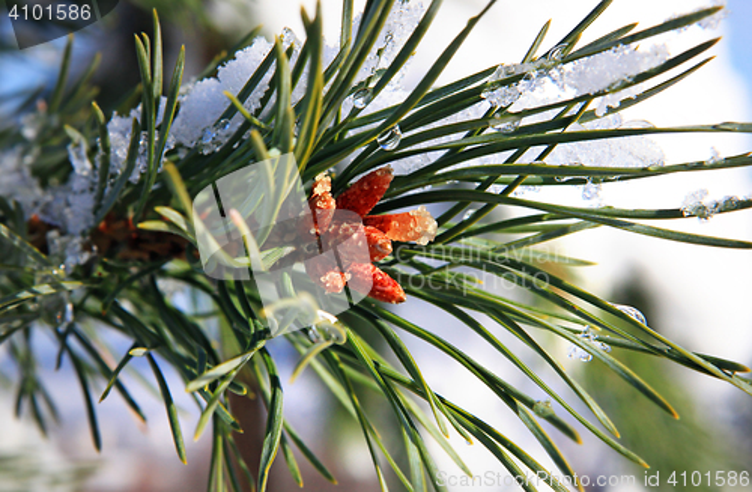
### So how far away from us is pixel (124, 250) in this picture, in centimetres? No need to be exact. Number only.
12

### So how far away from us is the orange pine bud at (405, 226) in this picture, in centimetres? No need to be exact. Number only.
9

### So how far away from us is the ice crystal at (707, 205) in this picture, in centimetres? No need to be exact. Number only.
7

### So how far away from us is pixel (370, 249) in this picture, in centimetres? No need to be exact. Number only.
8

